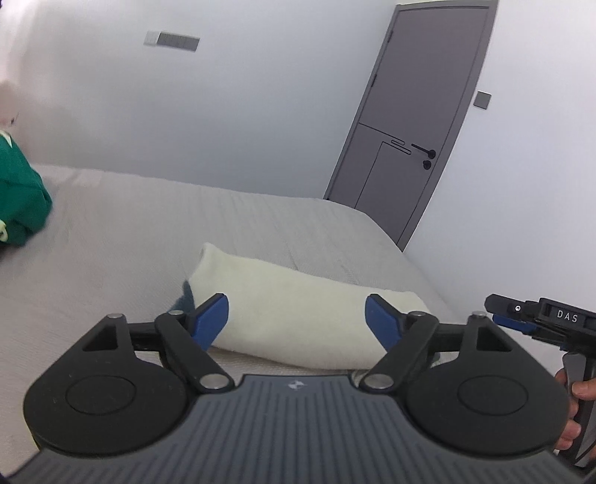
> Work out which of the door seen at (417, 123) and the spot at pixel (316, 140) is closer to the camera.
The door seen at (417, 123)
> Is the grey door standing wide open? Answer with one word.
No
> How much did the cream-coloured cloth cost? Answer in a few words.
Can't tell from the photo.
> depth from camera for the spot at pixel (296, 168)
Roughly is fine.
7 feet
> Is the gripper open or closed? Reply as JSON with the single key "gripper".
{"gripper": "open"}
> What depth would a depth sensor at the camera report for the bed seen at (130, 230)? Roughly is fine.
2 feet
